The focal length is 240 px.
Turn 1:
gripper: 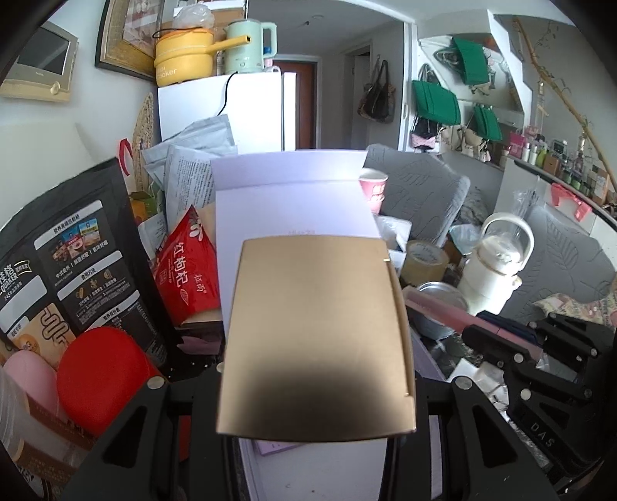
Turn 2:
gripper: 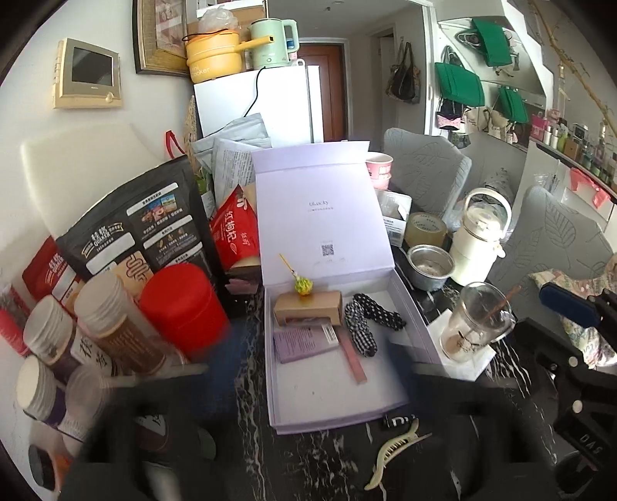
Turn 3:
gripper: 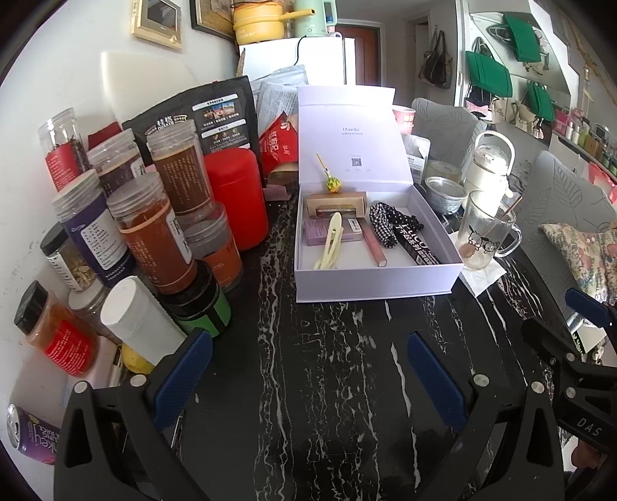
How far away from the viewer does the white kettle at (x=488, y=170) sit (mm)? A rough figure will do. roughly 340 millimetres
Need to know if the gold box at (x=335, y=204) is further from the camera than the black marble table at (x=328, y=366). yes
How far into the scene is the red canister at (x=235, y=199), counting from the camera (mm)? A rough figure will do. roughly 311 millimetres
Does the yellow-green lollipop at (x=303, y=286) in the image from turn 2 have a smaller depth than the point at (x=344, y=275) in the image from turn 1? no
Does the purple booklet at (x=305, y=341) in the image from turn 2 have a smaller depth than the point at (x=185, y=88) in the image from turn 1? yes
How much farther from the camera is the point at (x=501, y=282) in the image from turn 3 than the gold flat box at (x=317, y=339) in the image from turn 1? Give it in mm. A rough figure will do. 225 millimetres
